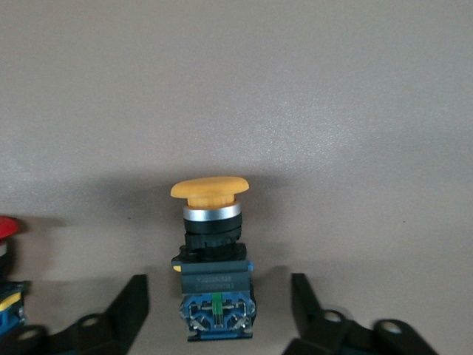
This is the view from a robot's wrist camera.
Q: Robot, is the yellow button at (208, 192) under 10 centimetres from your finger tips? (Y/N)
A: Y.
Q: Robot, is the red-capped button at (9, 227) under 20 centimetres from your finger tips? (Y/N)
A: Y.
